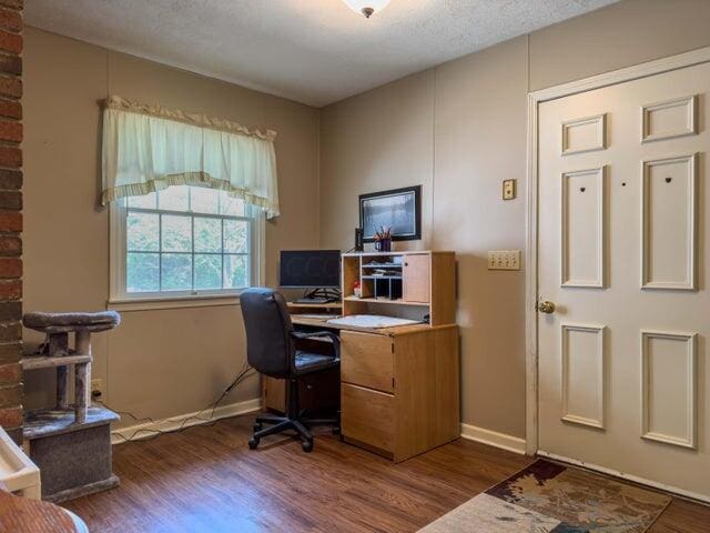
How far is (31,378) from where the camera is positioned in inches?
105

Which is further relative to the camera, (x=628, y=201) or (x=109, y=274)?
(x=109, y=274)

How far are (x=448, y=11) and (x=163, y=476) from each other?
2862 mm

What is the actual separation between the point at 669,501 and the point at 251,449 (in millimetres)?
2176

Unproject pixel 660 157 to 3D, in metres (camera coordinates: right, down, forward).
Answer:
(1.47, -0.53, 2.31)

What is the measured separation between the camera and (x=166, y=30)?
2758mm

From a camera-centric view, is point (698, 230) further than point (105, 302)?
No

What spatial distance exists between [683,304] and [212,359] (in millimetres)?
2866

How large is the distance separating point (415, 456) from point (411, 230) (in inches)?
58.3

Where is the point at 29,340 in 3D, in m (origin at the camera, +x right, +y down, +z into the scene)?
(-1.81, 0.41, 2.68)

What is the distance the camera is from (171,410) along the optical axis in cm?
323

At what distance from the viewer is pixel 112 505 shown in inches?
87.1

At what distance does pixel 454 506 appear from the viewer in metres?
2.18

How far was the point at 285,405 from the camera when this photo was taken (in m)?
3.46

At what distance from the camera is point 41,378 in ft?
8.82

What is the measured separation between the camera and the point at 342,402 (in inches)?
118

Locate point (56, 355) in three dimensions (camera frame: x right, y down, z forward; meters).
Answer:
(-1.49, 0.45, 2.40)

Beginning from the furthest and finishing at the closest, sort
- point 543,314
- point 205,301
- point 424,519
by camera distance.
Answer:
1. point 205,301
2. point 543,314
3. point 424,519

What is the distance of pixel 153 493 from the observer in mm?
2334

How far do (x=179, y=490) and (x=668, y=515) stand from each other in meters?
2.25

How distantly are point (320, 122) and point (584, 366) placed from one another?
9.24 ft

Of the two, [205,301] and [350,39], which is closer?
[350,39]

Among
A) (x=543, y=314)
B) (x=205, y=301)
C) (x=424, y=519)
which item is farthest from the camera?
(x=205, y=301)
